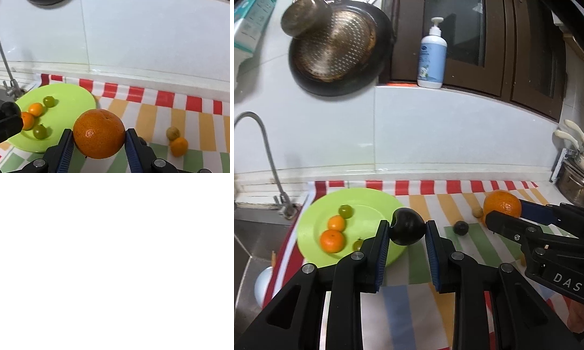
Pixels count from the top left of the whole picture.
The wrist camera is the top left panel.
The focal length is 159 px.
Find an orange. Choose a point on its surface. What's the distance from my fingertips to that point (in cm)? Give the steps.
Where the fingertips would meet: at (100, 133), depth ≈ 12.9 cm
Orange: at (99, 134), depth ≈ 10.5 cm
Ahead = object depth - fingertip depth = 10.5 - 12.9 = -2.4 cm
Right of the fingertips ≈ -0.1 cm
Down from the fingertips ≈ -0.7 cm
Total distance = √(ahead² + right² + down²) = √((-2.4)² + (-0.1)² + (-0.7)²) = 2.5 cm
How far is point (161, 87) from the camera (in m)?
0.36
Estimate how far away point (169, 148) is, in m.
0.25
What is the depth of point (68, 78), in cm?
43.8
